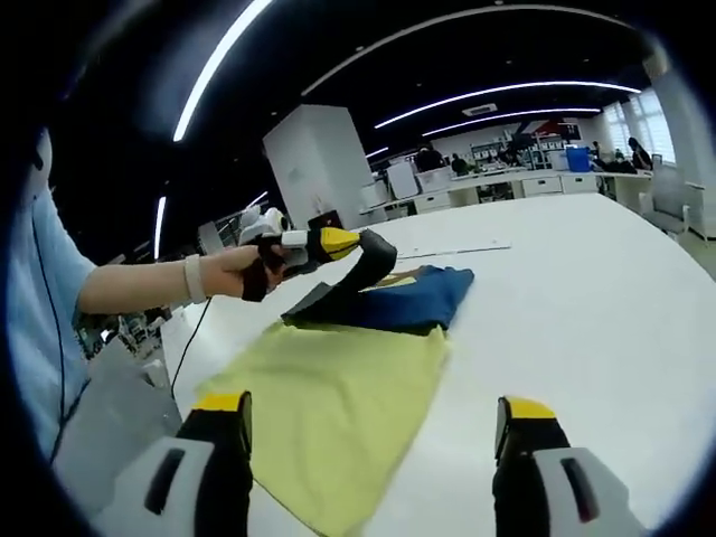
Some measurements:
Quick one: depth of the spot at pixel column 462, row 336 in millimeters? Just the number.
251
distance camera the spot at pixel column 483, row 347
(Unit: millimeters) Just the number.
220
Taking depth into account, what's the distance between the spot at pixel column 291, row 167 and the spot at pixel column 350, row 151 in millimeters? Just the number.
874
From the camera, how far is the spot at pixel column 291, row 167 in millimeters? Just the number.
2866
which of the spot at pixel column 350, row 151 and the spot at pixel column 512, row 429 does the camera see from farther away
spot at pixel column 350, row 151
